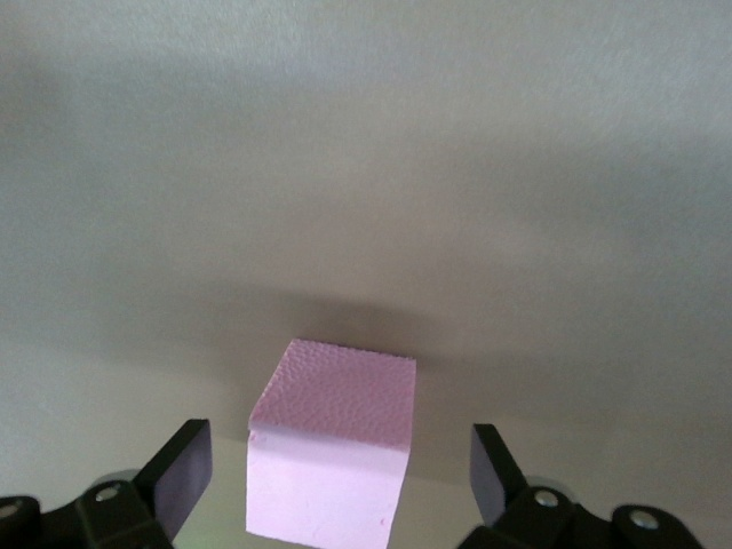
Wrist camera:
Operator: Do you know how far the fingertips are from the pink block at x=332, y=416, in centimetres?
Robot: The gap from the gripper tips to the pink block at x=332, y=416 is around 1.1 centimetres.
